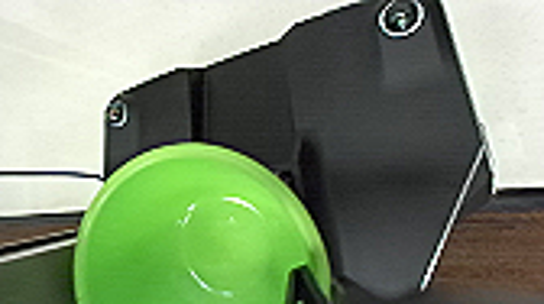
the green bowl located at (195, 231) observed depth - 17 centimeters
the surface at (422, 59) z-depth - 38 centimeters
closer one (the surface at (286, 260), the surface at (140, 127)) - the surface at (286, 260)
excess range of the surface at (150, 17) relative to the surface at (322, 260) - 77 centimeters
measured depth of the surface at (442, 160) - 35 centimeters
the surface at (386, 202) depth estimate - 37 centimeters
